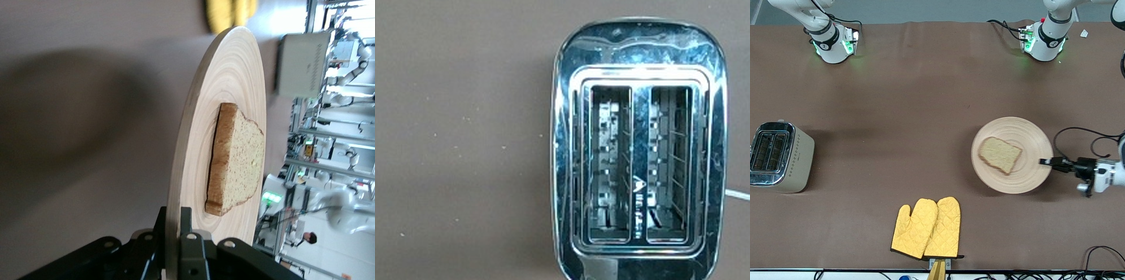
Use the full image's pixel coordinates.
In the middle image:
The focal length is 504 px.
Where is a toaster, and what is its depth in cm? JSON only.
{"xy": [643, 175], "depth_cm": 44.0}
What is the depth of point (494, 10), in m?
0.59
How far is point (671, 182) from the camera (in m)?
0.48
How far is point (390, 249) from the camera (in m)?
0.64
